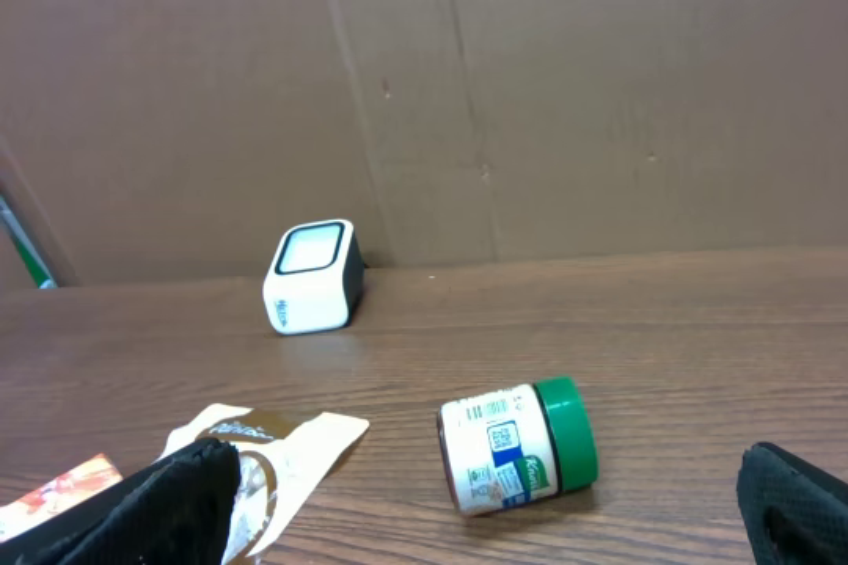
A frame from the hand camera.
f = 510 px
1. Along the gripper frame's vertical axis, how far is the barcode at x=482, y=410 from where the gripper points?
It's 11.8cm down.
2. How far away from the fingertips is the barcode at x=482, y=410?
20.2cm in a straight line.
